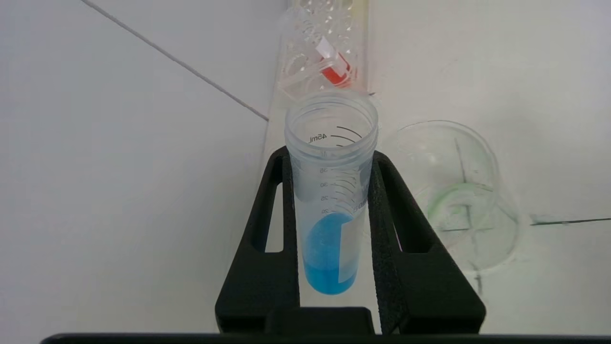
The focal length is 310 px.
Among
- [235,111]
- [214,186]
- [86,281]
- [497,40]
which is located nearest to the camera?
[86,281]

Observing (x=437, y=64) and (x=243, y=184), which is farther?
(x=243, y=184)

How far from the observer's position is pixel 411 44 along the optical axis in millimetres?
376

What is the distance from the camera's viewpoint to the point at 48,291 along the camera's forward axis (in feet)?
0.820

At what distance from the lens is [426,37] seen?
0.365 m

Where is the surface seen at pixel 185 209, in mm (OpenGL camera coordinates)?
(-135, -46, -357)

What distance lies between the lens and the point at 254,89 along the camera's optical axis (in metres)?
0.489

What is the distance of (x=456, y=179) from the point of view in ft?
0.929

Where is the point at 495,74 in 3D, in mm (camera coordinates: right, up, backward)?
(186, 92, -295)

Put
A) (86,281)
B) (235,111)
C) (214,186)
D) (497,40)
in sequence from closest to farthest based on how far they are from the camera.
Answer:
(86,281) < (497,40) < (214,186) < (235,111)

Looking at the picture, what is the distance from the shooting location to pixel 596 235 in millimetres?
209

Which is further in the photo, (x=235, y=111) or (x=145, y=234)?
(x=235, y=111)

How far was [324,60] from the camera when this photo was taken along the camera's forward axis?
0.326 m

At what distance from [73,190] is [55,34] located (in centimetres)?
15.1

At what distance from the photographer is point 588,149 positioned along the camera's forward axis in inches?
9.01

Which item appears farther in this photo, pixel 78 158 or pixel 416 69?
pixel 416 69

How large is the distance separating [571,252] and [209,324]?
0.351 metres

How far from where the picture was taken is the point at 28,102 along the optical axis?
0.875 ft

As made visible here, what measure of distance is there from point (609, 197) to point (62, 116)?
17.59 inches

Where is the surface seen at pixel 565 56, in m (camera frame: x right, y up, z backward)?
(0.226, 0.097, -0.262)

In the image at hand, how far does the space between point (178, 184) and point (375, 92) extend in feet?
0.858

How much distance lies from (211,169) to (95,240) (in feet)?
0.495

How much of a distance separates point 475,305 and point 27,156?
33.5 cm
